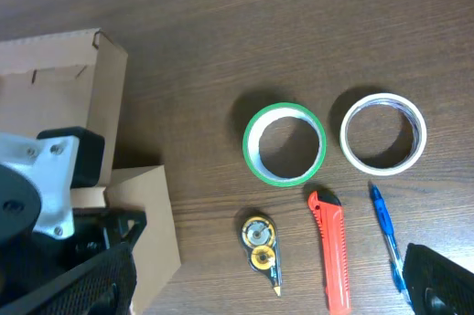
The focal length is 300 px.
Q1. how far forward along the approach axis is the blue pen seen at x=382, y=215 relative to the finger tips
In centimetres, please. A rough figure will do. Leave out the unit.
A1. 20

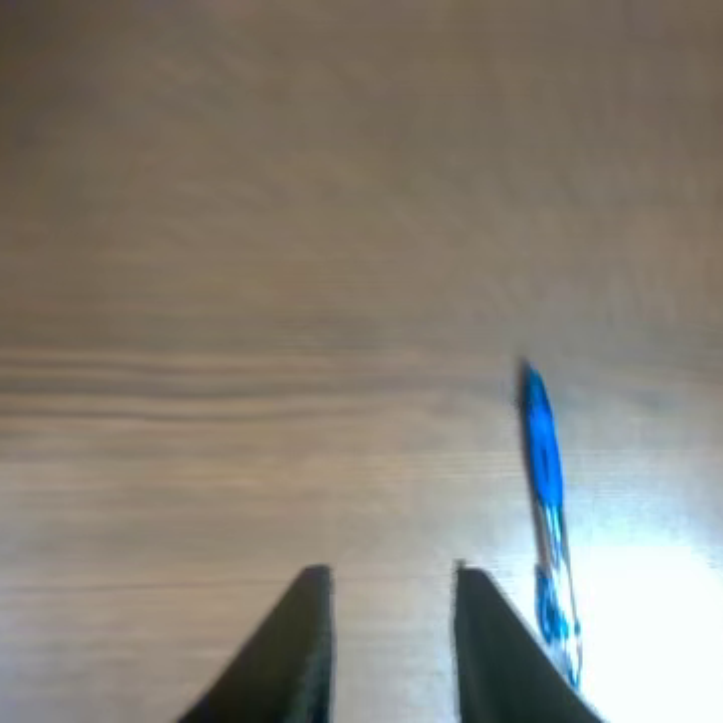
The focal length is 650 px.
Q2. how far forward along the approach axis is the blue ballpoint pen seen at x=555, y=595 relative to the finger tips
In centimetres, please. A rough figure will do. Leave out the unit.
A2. 15

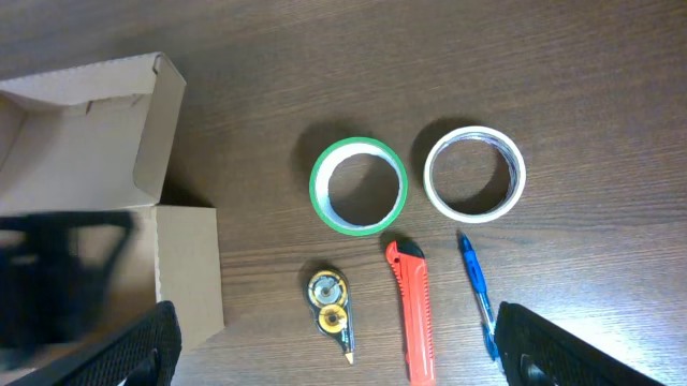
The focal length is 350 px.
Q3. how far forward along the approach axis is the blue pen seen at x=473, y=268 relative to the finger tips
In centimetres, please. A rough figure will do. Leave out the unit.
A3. 20

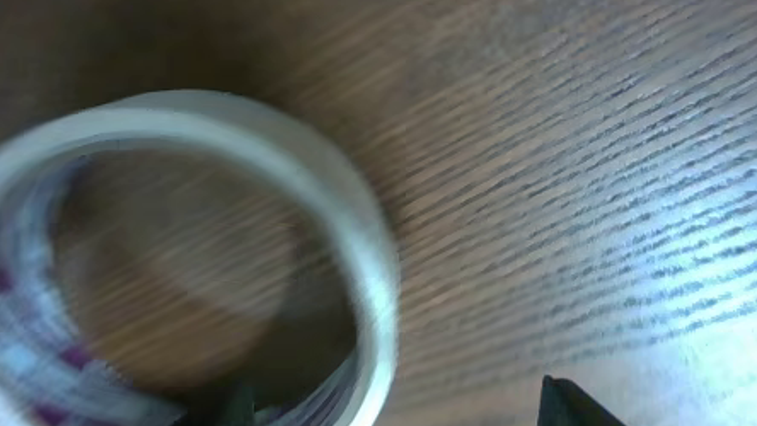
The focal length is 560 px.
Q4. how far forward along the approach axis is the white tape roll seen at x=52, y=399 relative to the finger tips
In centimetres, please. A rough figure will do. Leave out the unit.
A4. 2

